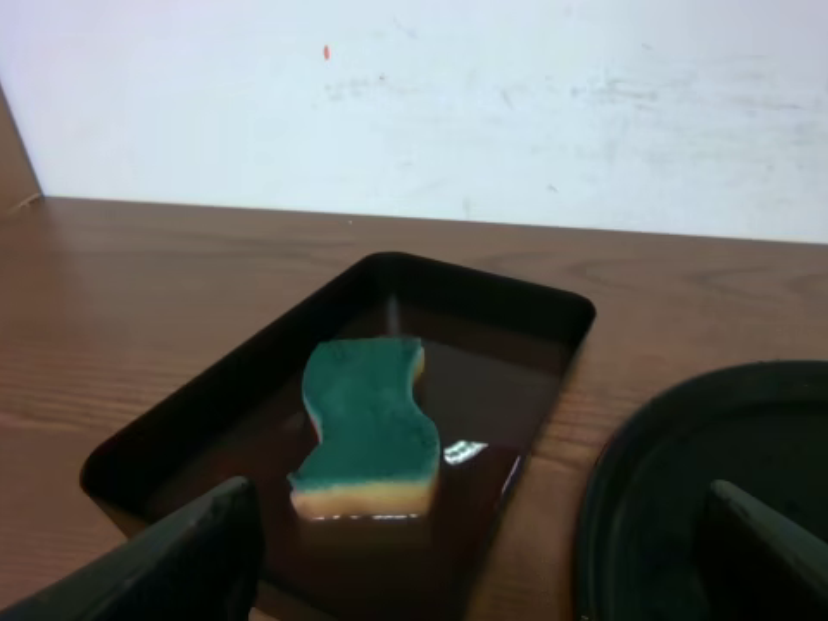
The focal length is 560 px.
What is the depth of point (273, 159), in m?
0.591
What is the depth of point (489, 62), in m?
0.522
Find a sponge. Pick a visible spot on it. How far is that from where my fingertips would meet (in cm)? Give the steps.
Where the fingertips would meet: pixel (474, 510), depth ≈ 9.5 cm
Sponge: pixel (366, 475), depth ≈ 27.0 cm
Forward = object depth - fingertip depth = 27.0 - 9.5 = 17.5 cm
Right of the fingertips ≈ -5.4 cm
Down from the fingertips ≈ 4.5 cm
Distance = √(forward² + right² + down²) = √(17.5² + (-5.4)² + 4.5²) = 18.9 cm
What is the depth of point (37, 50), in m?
0.548
